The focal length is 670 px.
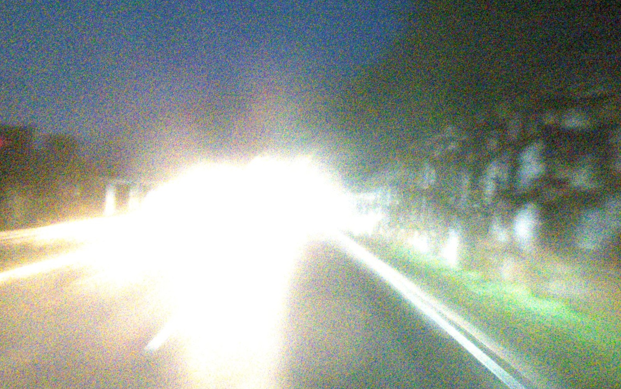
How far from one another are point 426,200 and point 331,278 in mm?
5310

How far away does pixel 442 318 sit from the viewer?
8.77 m

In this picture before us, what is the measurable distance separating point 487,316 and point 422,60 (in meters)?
24.3

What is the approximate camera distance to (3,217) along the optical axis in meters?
14.7

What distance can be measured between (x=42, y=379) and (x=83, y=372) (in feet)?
1.23

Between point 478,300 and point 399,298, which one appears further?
point 399,298

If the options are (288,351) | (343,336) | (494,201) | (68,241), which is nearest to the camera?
(288,351)

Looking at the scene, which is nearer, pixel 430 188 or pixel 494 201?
pixel 494 201

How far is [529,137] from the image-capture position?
35.6ft

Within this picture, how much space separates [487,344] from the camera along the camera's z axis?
7.20 meters

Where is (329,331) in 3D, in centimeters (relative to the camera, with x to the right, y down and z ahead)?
(22, 150, 774)

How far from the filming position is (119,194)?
27174 millimetres

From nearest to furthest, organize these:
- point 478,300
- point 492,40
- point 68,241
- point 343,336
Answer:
1. point 343,336
2. point 478,300
3. point 68,241
4. point 492,40

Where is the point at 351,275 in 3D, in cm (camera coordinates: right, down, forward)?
(85, 159, 1399)

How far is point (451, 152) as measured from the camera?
1615 centimetres

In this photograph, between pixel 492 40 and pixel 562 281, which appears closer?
pixel 562 281

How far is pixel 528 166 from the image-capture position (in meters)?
10.5

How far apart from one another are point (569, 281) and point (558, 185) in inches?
59.8

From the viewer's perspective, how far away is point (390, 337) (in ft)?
24.6

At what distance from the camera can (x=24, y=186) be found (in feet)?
52.1

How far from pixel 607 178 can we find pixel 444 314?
8.86 ft

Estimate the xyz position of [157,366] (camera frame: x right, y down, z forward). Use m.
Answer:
(-1.39, 1.48, 6.13)

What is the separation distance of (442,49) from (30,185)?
61.4 feet
